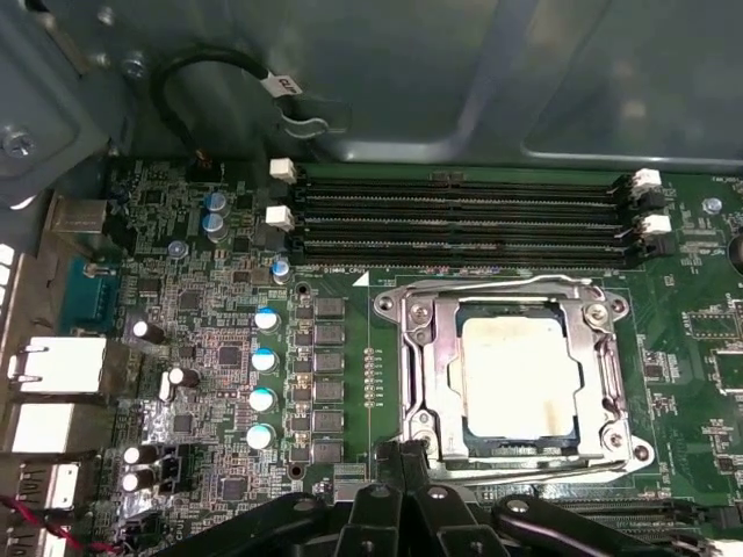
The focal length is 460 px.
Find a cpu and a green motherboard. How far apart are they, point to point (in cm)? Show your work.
Cpu: pixel (519, 377), depth ≈ 16.9 cm
Green motherboard: pixel (197, 337), depth ≈ 17.4 cm
Gap in the image plane ≈ 12.1 cm
Depth gap = 17.4 - 16.9 = 0.5 cm
Straight-line distance = √(gap in the image plane² + depth gap²) = √(12.1² + 0.5²) = 12.1 cm
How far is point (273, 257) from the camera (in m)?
0.184
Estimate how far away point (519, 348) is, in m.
0.172
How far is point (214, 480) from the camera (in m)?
0.160
